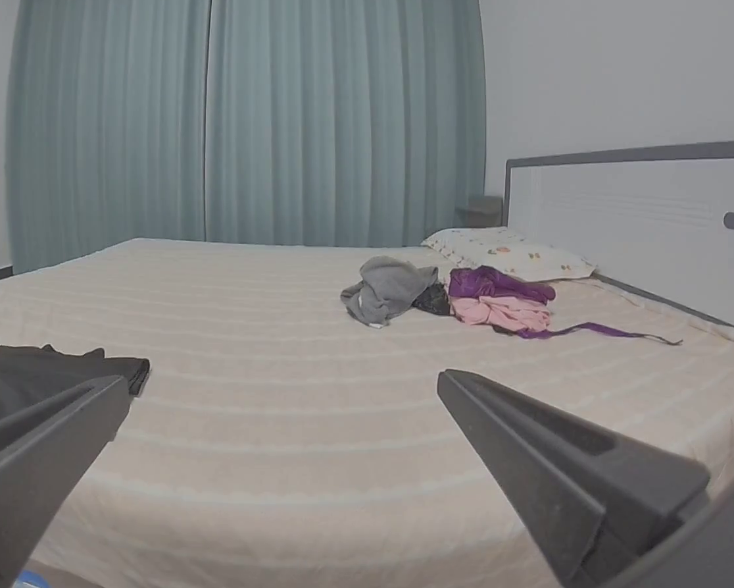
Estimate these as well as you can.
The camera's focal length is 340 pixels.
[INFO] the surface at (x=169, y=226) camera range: 1.80 m
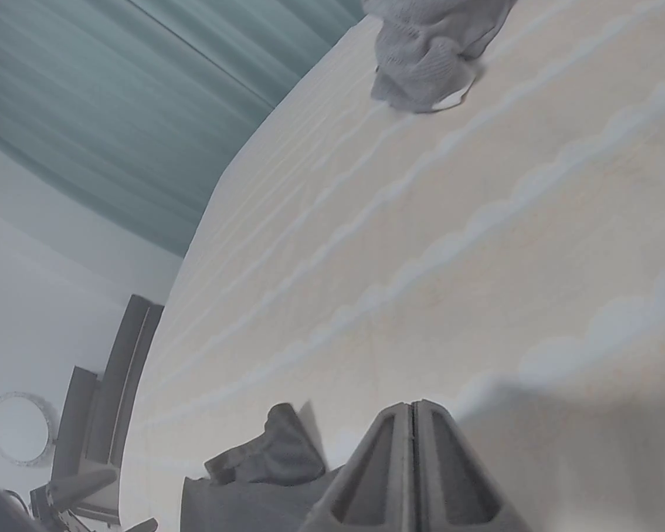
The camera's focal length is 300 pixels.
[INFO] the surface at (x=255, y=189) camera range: 0.60 m
